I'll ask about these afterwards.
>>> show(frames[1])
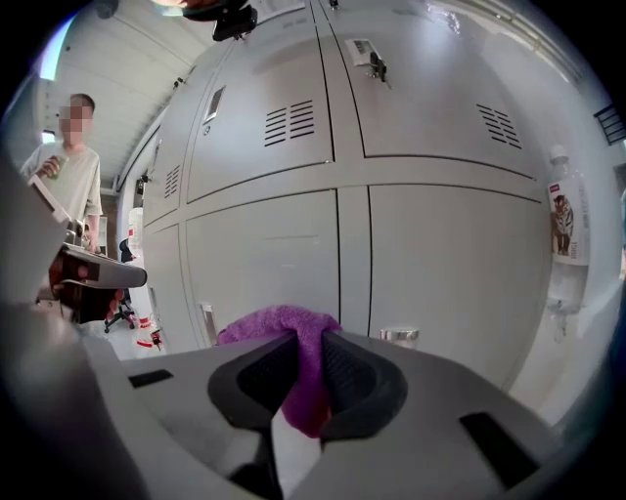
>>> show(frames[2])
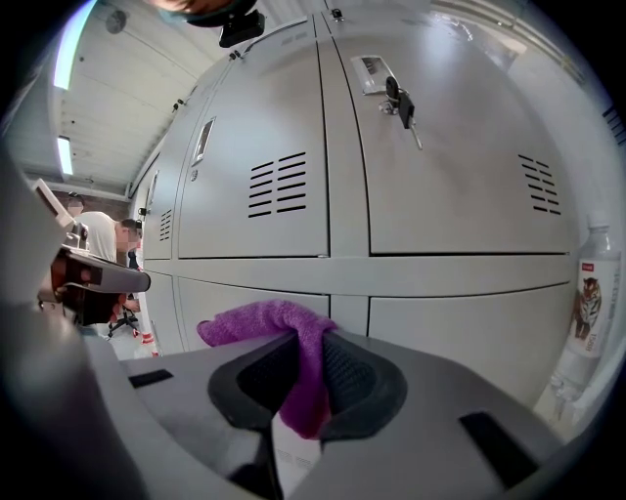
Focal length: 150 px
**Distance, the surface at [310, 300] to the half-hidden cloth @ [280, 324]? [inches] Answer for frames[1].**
2.1 inches

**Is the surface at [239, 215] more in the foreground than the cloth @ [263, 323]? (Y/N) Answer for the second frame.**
N

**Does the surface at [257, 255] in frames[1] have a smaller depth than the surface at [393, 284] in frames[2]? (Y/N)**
N

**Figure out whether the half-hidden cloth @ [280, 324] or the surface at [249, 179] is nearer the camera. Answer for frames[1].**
the half-hidden cloth @ [280, 324]

